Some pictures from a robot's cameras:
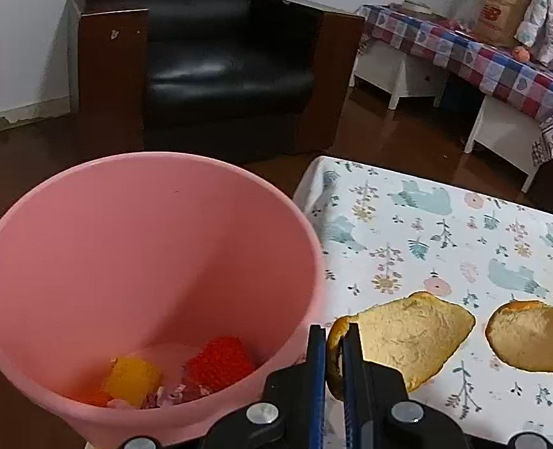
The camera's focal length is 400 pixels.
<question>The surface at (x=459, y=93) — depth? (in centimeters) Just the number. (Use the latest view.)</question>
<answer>214.8</answer>
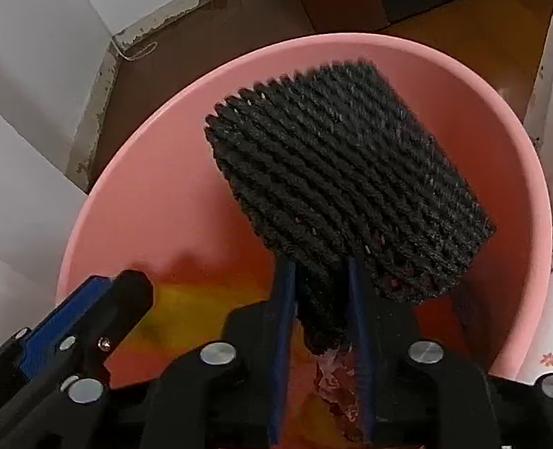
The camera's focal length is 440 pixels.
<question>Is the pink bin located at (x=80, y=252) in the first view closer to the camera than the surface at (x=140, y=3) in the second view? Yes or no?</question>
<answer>Yes.</answer>
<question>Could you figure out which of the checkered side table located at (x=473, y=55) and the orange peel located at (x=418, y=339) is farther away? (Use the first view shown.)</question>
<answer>checkered side table</answer>
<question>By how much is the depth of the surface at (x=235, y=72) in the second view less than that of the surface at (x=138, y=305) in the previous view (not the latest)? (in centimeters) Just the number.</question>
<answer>14.6</answer>
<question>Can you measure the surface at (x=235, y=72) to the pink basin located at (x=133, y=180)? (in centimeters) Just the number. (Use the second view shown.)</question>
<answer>8.5</answer>
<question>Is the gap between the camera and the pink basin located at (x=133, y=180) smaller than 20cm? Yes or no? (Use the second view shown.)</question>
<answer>No.</answer>
